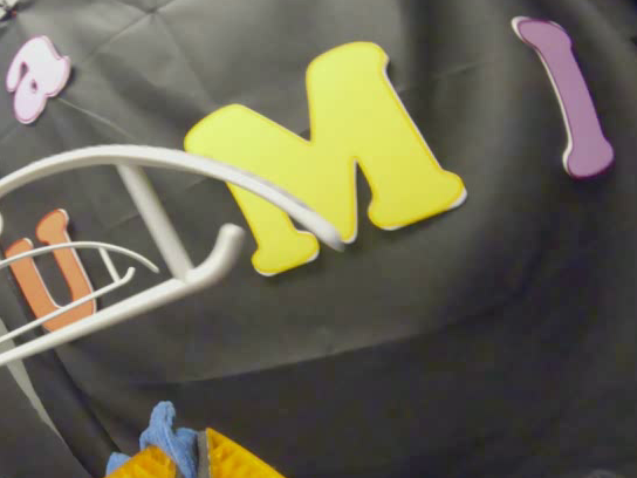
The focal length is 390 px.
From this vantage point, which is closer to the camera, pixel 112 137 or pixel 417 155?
pixel 417 155

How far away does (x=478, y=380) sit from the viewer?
1.718ft

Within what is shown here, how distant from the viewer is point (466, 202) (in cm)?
48.1

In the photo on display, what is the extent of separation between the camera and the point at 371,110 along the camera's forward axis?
19.11 inches

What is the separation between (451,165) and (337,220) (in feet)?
0.604

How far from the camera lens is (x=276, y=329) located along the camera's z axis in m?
0.558

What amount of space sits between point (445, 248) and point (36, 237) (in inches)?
31.04

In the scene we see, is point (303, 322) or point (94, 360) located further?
point (94, 360)

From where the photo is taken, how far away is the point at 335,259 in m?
0.529

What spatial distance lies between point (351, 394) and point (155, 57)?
721 mm

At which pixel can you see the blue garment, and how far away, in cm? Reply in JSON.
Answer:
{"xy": [162, 436], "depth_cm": 10.3}

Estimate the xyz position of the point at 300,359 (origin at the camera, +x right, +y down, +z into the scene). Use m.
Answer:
(-0.021, 0.210, 0.557)

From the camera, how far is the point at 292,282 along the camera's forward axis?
1.788 ft

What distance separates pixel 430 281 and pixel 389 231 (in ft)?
0.317

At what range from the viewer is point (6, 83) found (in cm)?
59.5

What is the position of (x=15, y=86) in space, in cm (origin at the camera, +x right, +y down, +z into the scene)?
(-64.5, -45.2, 59.4)

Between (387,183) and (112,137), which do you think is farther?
(112,137)

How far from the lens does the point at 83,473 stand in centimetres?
68.9

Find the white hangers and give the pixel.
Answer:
(138, 163)
